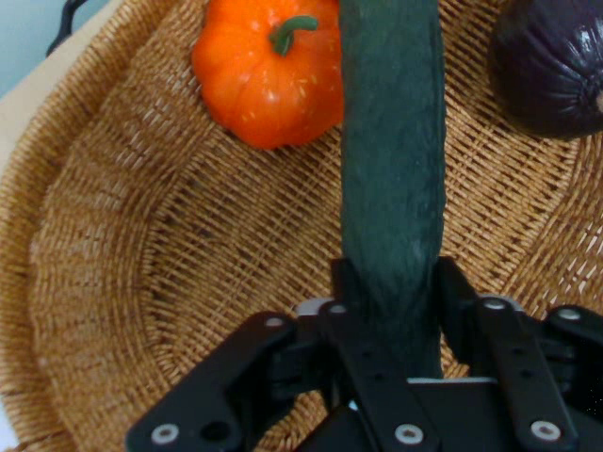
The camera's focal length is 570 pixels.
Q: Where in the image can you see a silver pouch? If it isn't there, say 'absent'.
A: absent
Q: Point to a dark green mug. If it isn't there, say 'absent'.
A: absent
Q: Point to a cucumber. If it isn't there, say 'absent'.
A: (392, 169)
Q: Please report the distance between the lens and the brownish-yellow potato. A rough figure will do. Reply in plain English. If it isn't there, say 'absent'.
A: absent
Q: What depth would a depth sensor at the camera report for the orange pumpkin? A rough figure will do. Reply in plain English. If it isn't there, say 'absent'.
A: 268 millimeters from the camera.
